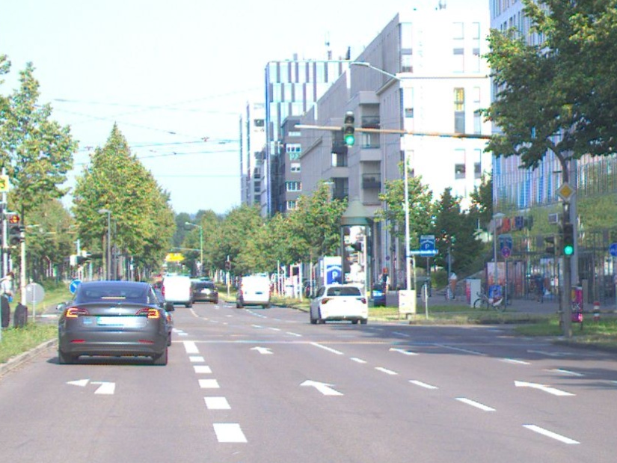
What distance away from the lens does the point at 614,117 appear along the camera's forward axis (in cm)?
6008

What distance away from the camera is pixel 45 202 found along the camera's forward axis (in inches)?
2737

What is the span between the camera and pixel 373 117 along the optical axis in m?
66.1

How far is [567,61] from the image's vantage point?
60.7m

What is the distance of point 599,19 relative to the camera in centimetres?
4977

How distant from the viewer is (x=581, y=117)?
5899 cm

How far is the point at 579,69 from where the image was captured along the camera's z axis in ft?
193

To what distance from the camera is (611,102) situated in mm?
58745
